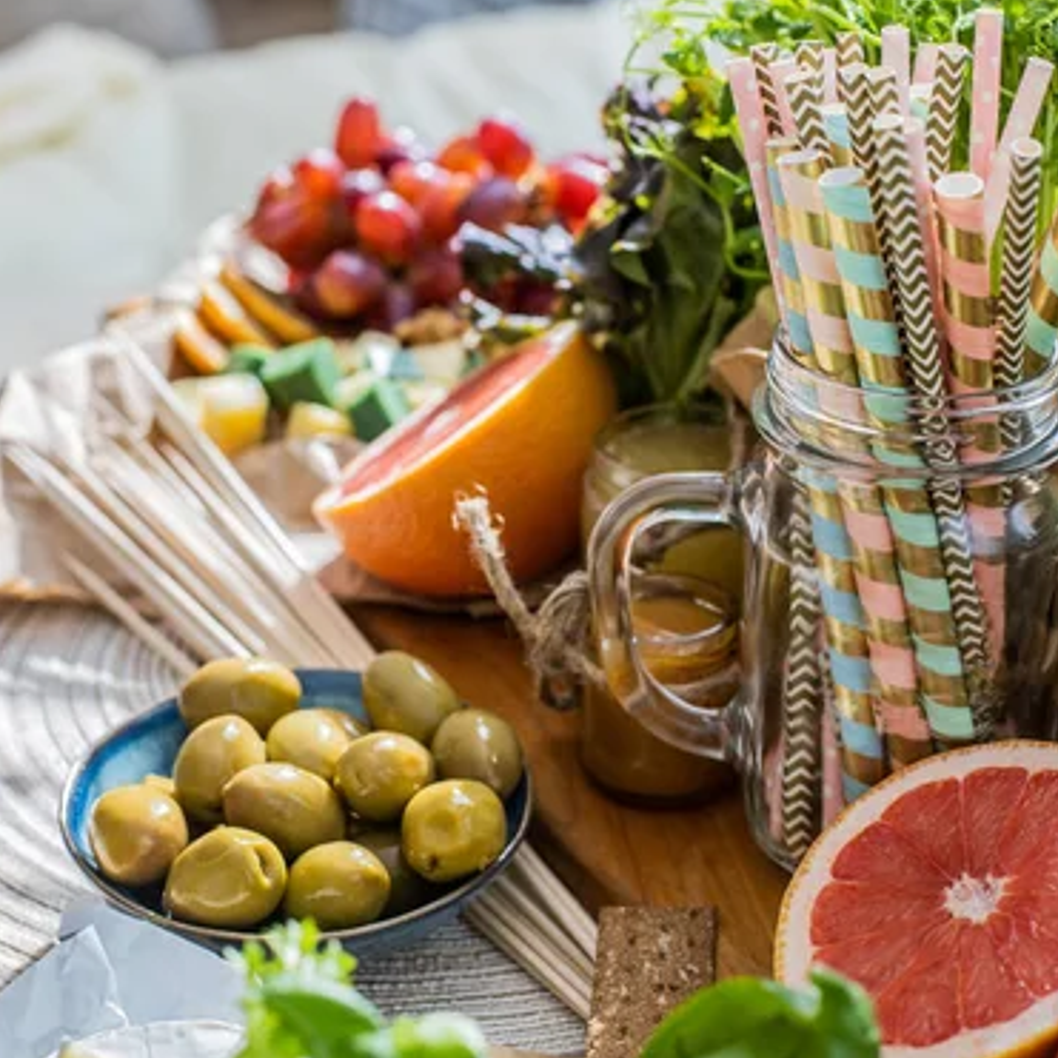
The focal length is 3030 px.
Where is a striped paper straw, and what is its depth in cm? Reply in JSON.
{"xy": [839, 494], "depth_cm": 73.7}
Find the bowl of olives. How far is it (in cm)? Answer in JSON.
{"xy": [300, 802], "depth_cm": 77.8}
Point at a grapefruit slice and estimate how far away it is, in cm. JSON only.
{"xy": [474, 454], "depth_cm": 89.7}
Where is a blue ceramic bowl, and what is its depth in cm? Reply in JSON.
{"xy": [158, 759], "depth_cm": 83.4}
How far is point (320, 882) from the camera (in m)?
0.764
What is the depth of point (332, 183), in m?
1.118
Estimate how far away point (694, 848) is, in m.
0.819
